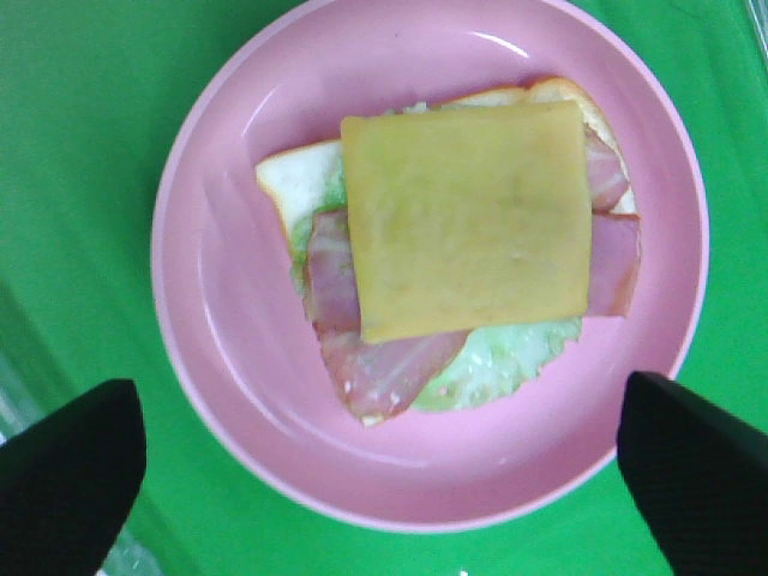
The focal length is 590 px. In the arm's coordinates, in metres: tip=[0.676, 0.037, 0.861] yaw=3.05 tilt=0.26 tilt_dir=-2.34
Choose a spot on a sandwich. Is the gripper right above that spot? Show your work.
Sandwich: pixel (460, 228)
Where the gripper would land: (333, 305)
Error right in the picture ≈ 0.046 m
Error up in the picture ≈ 0.028 m
Picture right, in the arm's axes = (cos(yaw), sin(yaw)) = (cos(3.05), sin(3.05)) = (-0.996, 0.091)
Picture up, in the arm's axes = (-sin(yaw), cos(yaw)) = (-0.091, -0.996)
Move = error right * picture right + error up * picture up = 0.046 * (-0.996, 0.091) + 0.028 * (-0.091, -0.996) = (-0.048, -0.024) m
New position = tip + move = (0.676, 0.037) + (-0.048, -0.024) = (0.628, 0.013) m
Length of the move = sqrt((-0.048)^2 + (-0.024)^2) = 0.054 m
Lined up (within 0.02 m)? 0.054 >= 0.02, so no
